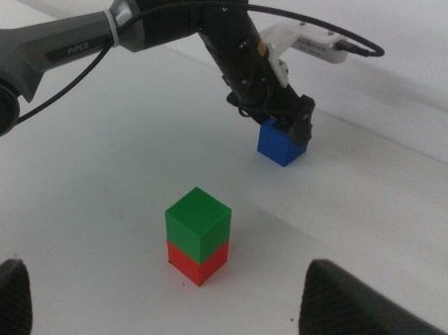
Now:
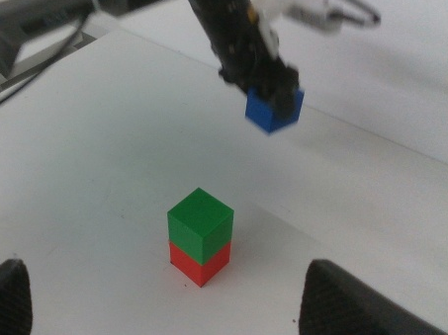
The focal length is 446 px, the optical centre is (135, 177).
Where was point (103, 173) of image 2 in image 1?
[102, 173]
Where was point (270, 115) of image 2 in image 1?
moved
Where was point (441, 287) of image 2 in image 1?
[440, 285]
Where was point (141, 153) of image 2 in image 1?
[140, 153]
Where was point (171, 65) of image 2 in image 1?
[170, 65]
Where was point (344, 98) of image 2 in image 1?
[343, 97]
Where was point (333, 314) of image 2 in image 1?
on the gripper
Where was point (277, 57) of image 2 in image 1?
moved
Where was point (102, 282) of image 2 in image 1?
[100, 281]
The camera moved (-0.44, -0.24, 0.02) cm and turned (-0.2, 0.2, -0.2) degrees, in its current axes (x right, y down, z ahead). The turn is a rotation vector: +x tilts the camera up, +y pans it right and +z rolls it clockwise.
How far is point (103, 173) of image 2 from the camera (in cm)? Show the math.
Same point in image 1: (102, 173)
Lens distortion: small
Corrected for the turn = (102, 173) rotated by (0.2, -0.2, 0.2) degrees = (100, 171)
Parallax in x = 100 - 103 = -3 px, too small to triangulate
Estimated depth ~ 65.4 cm
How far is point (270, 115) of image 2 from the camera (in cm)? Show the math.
Same point in image 1: it moved, so can't triangulate
Estimated depth ~ 52.6 cm
